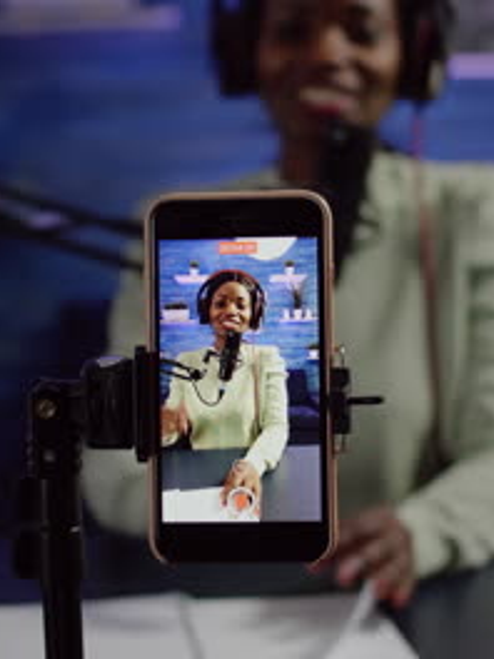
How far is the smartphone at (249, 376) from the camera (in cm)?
46.7
